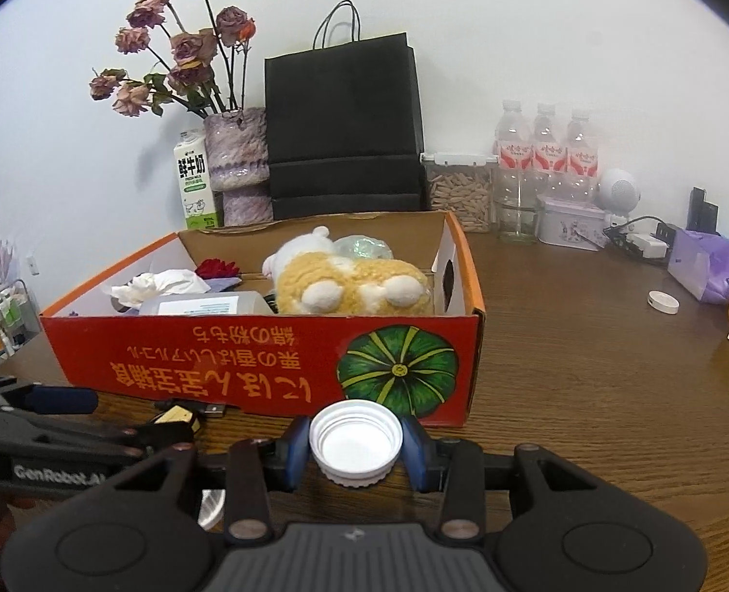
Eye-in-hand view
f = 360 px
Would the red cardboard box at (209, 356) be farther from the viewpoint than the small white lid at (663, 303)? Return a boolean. false
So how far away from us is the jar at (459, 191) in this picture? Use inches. Depth: 21.0 in.
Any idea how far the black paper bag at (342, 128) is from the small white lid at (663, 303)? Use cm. Close to 50.7 cm.
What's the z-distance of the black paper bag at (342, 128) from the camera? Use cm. The camera is 53.4 cm from the black paper bag at (342, 128).
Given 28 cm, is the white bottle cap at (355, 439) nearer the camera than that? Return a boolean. true
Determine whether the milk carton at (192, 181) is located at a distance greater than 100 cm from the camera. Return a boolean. false
